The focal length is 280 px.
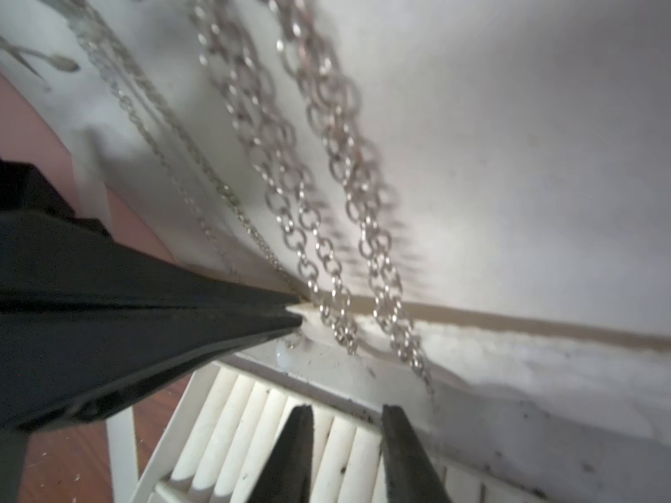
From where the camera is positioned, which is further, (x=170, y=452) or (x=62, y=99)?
(x=170, y=452)

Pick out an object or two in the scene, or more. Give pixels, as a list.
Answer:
- ring rolls (245, 418)
- thinner strand (189, 201)

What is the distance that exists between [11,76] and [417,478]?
17.6cm

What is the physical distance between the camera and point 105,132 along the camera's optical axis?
4.02 inches

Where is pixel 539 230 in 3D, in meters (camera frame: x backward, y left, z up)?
(-0.063, -0.045, 0.004)

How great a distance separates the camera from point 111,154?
111mm

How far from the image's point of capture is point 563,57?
0.043 m

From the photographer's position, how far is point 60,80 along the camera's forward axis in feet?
0.302

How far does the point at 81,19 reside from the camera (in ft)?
0.237

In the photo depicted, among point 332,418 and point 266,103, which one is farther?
point 332,418

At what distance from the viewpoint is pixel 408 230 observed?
7.7cm

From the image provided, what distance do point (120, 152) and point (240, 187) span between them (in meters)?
0.056

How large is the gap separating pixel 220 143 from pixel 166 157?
30 mm

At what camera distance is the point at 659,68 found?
0.040 meters

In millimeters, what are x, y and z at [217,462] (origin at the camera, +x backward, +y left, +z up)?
(-148, 63, -104)

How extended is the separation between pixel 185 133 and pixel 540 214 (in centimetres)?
9.7

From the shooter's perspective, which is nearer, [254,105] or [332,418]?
[254,105]

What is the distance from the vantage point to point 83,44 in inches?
3.06
